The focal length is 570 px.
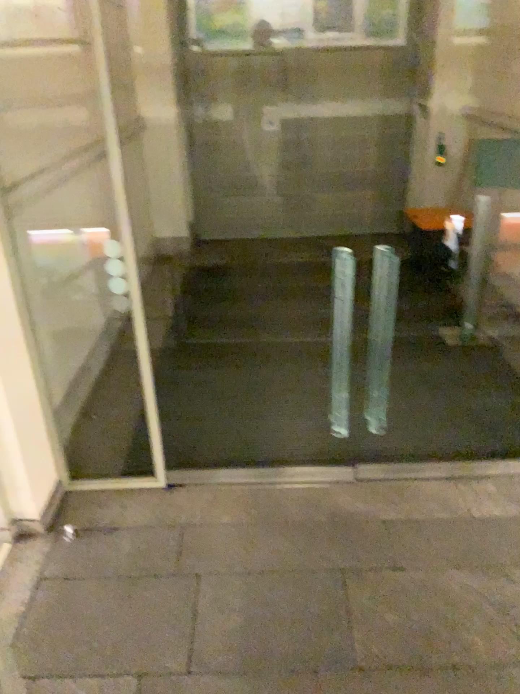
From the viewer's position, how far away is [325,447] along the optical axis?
3.99 m

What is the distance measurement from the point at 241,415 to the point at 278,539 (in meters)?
1.34

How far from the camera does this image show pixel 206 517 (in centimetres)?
348

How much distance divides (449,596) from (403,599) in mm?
236

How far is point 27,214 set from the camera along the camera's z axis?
3.88m

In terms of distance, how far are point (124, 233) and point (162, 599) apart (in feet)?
6.23

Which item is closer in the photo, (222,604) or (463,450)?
(222,604)

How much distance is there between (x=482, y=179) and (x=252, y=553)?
139 inches

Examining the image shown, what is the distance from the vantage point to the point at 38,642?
108 inches

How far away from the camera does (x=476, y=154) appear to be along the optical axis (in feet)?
15.9

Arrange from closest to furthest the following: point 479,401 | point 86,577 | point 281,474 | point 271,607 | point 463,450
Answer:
1. point 271,607
2. point 86,577
3. point 281,474
4. point 463,450
5. point 479,401

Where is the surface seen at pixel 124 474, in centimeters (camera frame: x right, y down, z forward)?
(-90, 91, 387)

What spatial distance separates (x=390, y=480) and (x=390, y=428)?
0.58 meters

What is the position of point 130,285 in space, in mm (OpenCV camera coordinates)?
(-694, -295, 3098)

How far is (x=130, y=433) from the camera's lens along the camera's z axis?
167 inches

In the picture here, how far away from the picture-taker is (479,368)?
16.2 feet

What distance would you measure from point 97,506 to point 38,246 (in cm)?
174

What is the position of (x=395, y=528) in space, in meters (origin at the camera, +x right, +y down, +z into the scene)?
(0.80, 1.11, 3.37)

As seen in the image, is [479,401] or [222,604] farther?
[479,401]

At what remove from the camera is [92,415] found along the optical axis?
175 inches

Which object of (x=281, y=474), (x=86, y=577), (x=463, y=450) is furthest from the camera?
(x=463, y=450)

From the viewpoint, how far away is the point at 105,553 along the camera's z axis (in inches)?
128

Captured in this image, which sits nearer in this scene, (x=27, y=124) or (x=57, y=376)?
(x=27, y=124)
